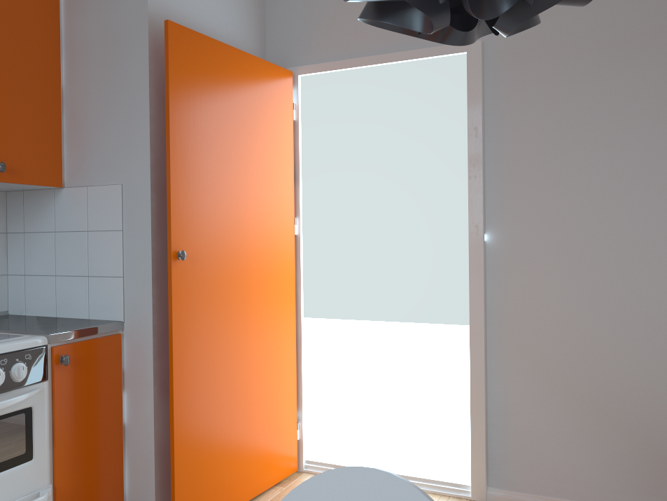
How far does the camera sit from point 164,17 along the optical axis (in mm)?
2487

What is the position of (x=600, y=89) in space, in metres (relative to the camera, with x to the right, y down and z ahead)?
(1.11, -0.67, 2.59)

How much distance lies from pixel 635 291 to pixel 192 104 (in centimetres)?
195

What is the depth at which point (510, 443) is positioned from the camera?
109 inches

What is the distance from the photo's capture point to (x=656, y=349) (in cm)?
253

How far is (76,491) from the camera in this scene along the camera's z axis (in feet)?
7.41

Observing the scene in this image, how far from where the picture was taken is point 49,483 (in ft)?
7.05

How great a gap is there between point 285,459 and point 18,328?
1413 millimetres

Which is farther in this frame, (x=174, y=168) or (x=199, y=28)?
(x=199, y=28)

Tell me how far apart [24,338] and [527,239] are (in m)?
2.03

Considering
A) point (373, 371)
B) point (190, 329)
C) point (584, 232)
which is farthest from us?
point (373, 371)

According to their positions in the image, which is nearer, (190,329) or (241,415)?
(190,329)

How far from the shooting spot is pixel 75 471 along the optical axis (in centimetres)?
225

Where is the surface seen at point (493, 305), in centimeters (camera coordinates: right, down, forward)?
(72, 24, 279)

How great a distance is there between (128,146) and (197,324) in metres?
0.76

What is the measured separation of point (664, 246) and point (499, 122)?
2.78 ft

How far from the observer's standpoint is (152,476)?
244 cm

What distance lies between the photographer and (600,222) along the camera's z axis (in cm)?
261

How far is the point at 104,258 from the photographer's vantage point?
8.24ft

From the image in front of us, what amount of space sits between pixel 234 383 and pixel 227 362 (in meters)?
0.11

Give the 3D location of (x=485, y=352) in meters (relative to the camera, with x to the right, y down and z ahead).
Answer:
(0.68, 0.46, 2.80)

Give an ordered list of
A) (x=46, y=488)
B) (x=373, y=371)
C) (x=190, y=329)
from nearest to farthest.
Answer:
(x=46, y=488)
(x=190, y=329)
(x=373, y=371)

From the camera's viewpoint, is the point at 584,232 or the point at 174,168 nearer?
the point at 174,168
